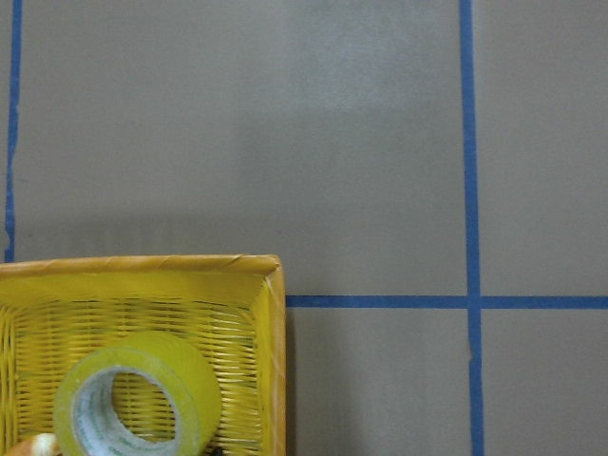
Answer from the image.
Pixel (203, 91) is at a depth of 38.4 cm.
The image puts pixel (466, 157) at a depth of 35.6 cm.
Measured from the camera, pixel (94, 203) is 39.1 cm away.
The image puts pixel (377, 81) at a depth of 36.7 cm.
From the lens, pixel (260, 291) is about 32.2 cm away.
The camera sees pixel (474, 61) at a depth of 35.9 cm.
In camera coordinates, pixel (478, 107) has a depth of 35.7 cm.
